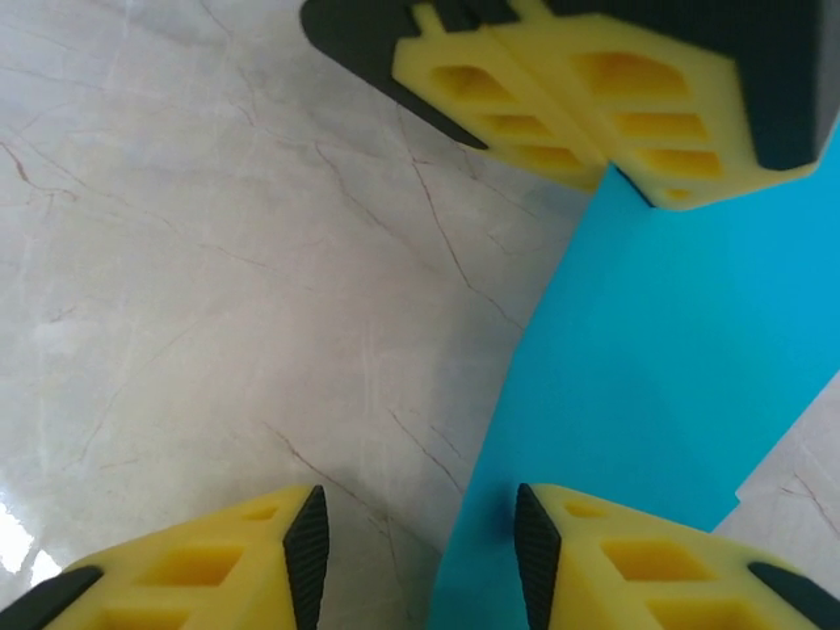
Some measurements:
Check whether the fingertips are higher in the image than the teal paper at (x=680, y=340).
No

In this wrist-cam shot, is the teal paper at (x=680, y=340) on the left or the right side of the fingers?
Right

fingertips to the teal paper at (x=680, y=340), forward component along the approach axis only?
About 2.8cm

